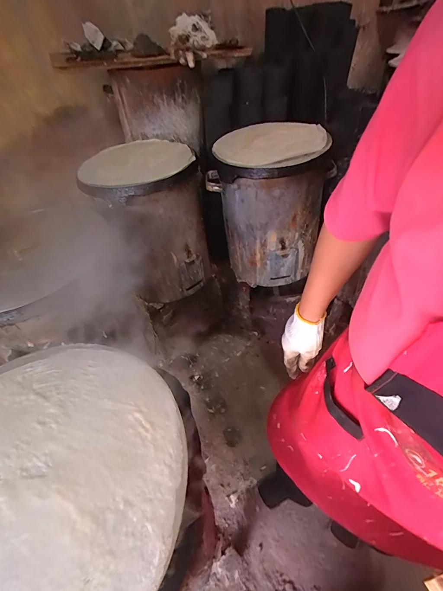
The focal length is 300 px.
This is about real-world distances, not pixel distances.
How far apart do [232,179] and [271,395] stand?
864mm

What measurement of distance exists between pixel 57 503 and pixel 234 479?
86.0 cm

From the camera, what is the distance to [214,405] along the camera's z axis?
4.057 ft

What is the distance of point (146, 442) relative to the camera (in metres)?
0.363

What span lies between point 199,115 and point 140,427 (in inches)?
53.51

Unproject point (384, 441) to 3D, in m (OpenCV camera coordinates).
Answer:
(0.223, 0.200, 0.404)

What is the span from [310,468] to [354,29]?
253.1 centimetres

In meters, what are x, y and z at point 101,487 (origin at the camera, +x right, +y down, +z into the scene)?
(-0.135, 0.215, 0.331)

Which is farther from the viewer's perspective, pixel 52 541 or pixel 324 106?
pixel 324 106

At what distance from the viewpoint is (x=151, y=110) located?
1.236 m

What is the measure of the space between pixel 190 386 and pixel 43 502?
100.7 centimetres

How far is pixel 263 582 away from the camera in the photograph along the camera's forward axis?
33.88 inches

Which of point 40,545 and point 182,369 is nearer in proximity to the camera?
point 40,545

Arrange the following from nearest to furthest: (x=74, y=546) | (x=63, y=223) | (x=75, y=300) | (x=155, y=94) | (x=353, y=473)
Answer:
1. (x=74, y=546)
2. (x=353, y=473)
3. (x=63, y=223)
4. (x=75, y=300)
5. (x=155, y=94)

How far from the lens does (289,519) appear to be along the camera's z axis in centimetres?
94.2

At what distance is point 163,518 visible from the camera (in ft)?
1.021

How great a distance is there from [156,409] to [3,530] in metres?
0.193

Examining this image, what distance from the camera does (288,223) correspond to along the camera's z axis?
1.030m

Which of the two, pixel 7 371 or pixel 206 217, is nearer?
pixel 7 371

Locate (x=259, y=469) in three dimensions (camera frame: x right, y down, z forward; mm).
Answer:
(136, 619, 1052)

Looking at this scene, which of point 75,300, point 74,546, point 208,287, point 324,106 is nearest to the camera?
point 74,546

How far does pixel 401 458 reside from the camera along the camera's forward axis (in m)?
0.390

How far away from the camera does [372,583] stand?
842 mm
